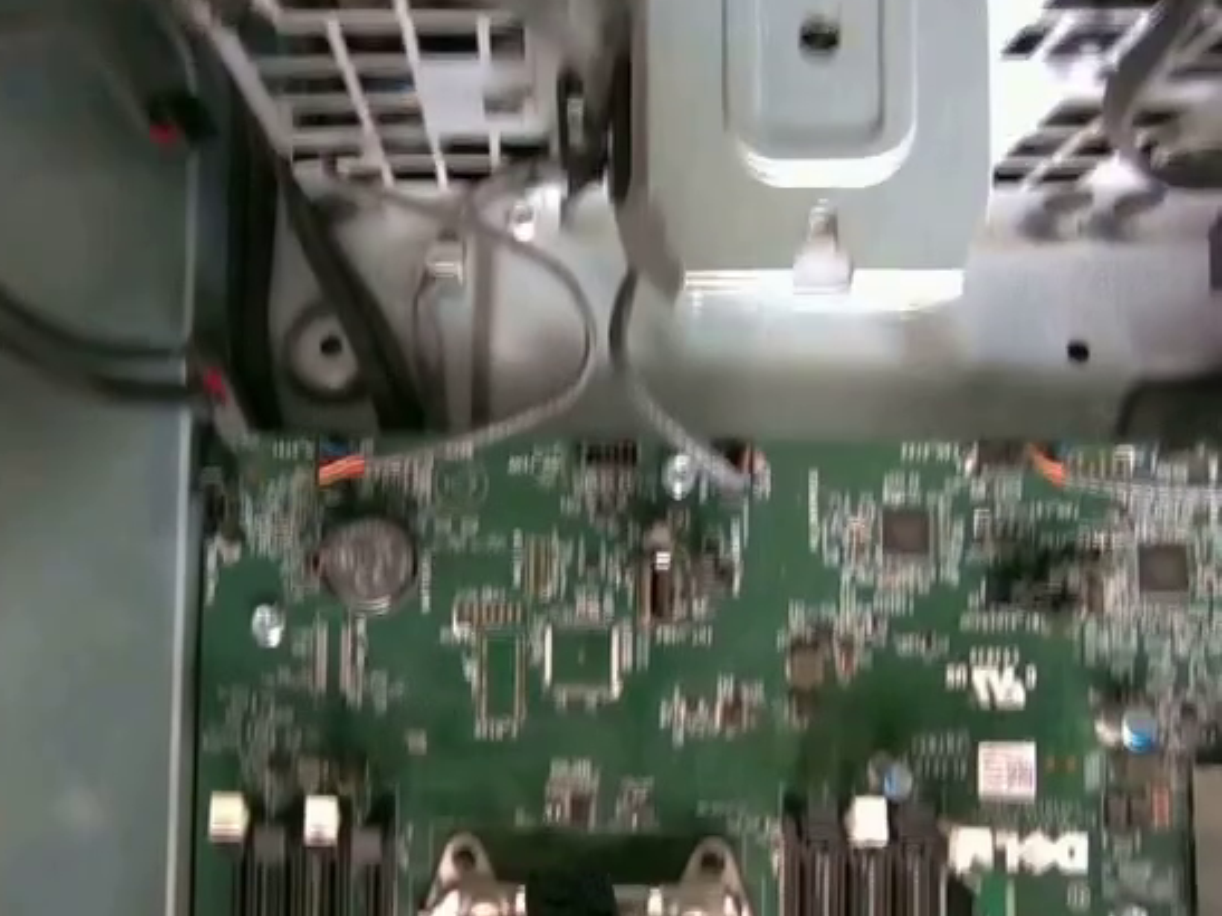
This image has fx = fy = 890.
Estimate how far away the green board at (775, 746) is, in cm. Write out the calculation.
Physical size ≈ 22.5 cm
Edges: (197, 732), (1184, 756)
Size in pixels = √((1184 - 197)² + (756 - 732)²) = 987 px
Distance = focal length × physical size / size in pixels = 890 × 22.5 / 987 = 20.3 cm
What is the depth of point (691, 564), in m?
0.201
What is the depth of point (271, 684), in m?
0.205
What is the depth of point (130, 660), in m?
0.178
